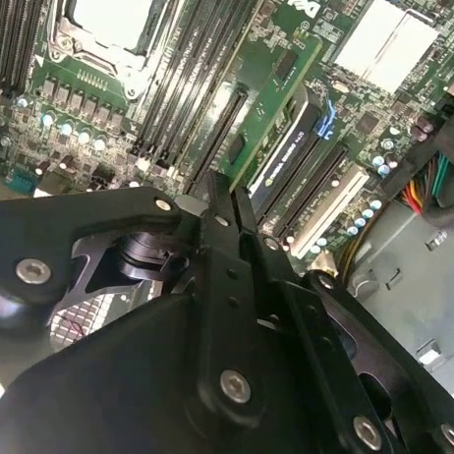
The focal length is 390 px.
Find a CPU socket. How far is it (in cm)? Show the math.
Pixel: (112, 26)
Endpoints: (49, 40), (166, 40)
Size in the image = 166 - 49 = 117 px
Physical size: about 7.8 cm
Depth = focal length * physical size / size in the image = 390 * 7.8 / 117 = 26.0 cm
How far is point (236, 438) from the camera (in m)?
0.06
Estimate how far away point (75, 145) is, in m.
0.30
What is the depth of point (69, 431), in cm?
5.5
